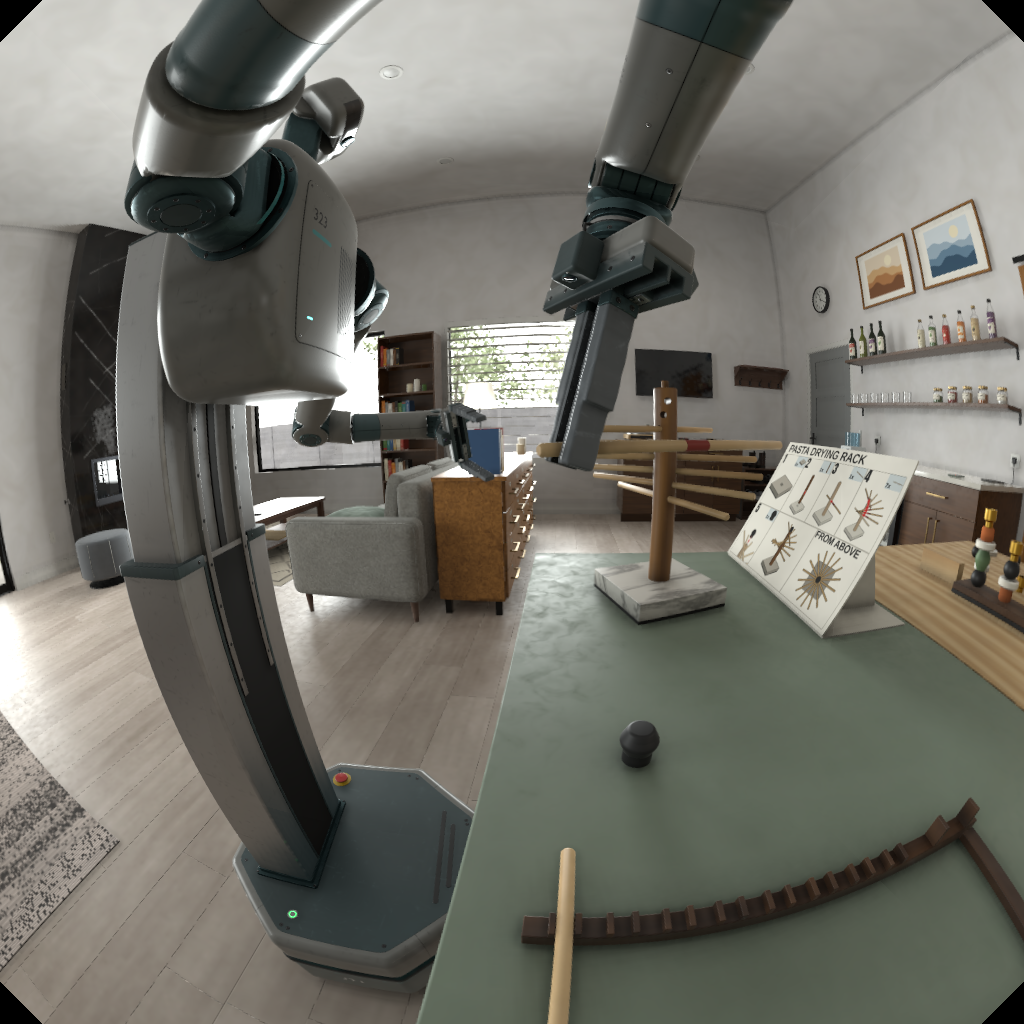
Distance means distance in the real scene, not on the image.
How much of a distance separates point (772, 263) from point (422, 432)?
5.56m

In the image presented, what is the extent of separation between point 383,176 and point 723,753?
5300mm

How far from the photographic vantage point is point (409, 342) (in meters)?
4.81

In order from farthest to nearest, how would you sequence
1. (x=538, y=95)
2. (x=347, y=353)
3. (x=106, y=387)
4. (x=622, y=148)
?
1. (x=106, y=387)
2. (x=538, y=95)
3. (x=347, y=353)
4. (x=622, y=148)

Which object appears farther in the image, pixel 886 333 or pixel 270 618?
pixel 886 333

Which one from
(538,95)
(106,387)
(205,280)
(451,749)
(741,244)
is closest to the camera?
(205,280)

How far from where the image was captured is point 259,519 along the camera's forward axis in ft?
10.29

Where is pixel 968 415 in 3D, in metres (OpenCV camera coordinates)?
(3.113, -0.658, 1.563)

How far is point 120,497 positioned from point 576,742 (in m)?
5.47

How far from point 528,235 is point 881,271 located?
12.927ft

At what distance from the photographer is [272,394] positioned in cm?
41.6

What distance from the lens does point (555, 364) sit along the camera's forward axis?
11.41m

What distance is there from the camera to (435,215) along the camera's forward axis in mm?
4429

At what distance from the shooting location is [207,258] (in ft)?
0.93

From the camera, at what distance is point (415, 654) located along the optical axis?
194.0cm

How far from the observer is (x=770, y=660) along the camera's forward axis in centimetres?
44.9

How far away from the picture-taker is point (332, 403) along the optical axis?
889mm

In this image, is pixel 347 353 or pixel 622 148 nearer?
pixel 622 148

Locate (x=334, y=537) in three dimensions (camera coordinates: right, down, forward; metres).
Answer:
(-0.985, 0.142, 2.181)

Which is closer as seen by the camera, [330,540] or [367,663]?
[367,663]

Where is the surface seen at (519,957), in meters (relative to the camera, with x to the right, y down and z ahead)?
(0.004, 0.264, 0.147)

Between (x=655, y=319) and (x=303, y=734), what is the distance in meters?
5.10

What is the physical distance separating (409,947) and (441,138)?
4.97m
